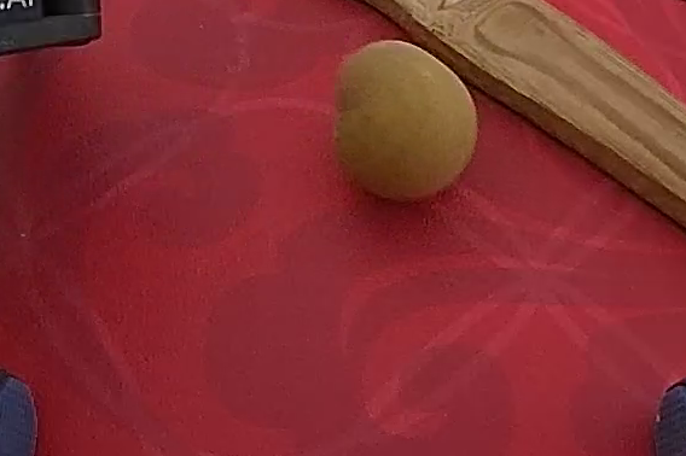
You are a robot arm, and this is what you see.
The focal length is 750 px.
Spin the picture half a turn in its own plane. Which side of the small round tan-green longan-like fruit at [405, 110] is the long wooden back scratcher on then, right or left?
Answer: left
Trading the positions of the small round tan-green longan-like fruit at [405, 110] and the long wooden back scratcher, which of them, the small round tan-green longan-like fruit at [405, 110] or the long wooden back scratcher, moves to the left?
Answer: the long wooden back scratcher
